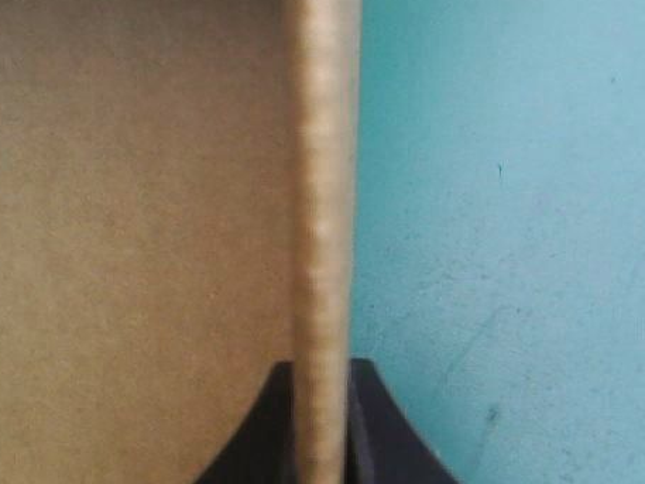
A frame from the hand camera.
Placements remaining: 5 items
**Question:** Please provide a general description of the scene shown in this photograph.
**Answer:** A plain brown surface resembling cardboard fills the left side, and a blue-green surface with small dark marks fills the right side. A pale, blurred vertical edge separates them, and dark shapes that appear to be gripper fingers are visible at the bottom.

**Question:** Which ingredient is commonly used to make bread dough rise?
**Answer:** Yeast

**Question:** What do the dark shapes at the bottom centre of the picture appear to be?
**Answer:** The fingers of a gripper

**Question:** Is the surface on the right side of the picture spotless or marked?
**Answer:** It is marked with small specks and smudges.

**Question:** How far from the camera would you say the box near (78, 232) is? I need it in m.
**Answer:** Around 0.173 m.

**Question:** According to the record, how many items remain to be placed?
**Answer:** 5 items

